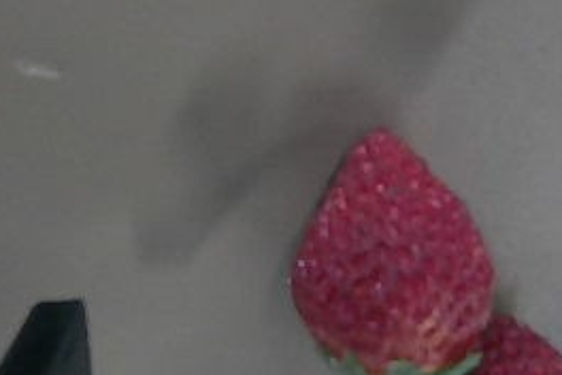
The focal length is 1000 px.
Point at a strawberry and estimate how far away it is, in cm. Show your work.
Pixel: (392, 275)
Edge pixels: (321, 204), (478, 361)
Apparent span = sqrt((478 - 321)^2 + (361 - 204)^2) = 222 px
Real span ≈ 3.4 cm
Depth = focal length * real span / apparent span = 1000 * 3.4 / 222 = 15.3 cm
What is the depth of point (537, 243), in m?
0.18
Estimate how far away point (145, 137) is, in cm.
15.8
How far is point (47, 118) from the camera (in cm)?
15.4
